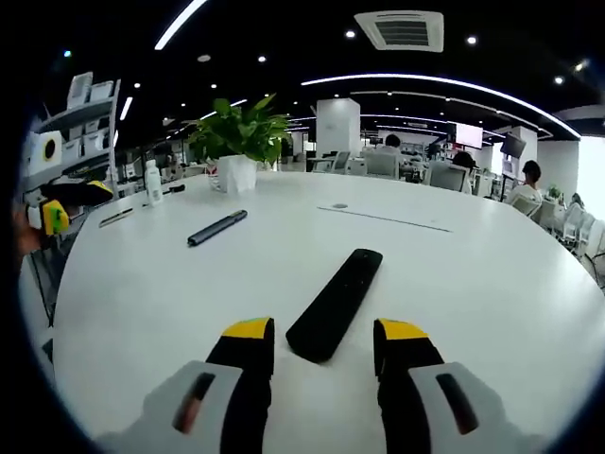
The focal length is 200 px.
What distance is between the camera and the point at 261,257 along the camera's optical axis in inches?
9.61

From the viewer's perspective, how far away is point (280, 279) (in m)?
0.204

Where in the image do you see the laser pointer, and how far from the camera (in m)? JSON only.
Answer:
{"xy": [216, 228], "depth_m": 0.312}

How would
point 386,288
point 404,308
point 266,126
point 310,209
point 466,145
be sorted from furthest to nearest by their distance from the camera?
point 466,145 → point 266,126 → point 310,209 → point 386,288 → point 404,308

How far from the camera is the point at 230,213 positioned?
1.383ft

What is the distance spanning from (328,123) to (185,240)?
17.862ft

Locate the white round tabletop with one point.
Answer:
(492,284)

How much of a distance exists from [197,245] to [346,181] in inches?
26.97

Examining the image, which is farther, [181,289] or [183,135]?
[183,135]

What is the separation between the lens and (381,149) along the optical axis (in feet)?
7.871

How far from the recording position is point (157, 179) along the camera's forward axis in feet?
1.671

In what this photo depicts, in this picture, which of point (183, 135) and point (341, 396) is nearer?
point (341, 396)

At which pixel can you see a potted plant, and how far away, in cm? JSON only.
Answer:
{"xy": [238, 142], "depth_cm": 50.9}

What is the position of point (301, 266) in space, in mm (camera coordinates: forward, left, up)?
(229, 21, -40)

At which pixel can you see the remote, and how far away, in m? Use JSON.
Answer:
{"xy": [336, 303], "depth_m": 0.160}

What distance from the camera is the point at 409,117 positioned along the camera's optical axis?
493.5 centimetres

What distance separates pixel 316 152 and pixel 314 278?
538.3cm

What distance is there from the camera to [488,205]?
555 millimetres

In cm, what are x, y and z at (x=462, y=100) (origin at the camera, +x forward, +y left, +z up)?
(327.1, -370.8, 337.9)

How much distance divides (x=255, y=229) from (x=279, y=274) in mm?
145

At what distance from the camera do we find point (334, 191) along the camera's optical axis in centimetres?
61.3
